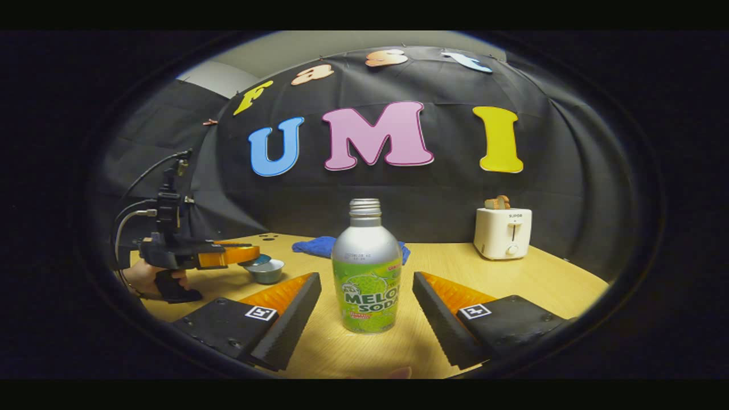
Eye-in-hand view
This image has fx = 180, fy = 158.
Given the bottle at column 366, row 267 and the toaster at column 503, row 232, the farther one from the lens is the toaster.
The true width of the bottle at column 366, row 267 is 6.1 cm.
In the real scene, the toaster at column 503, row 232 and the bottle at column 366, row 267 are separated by 32.3 cm, point to point.
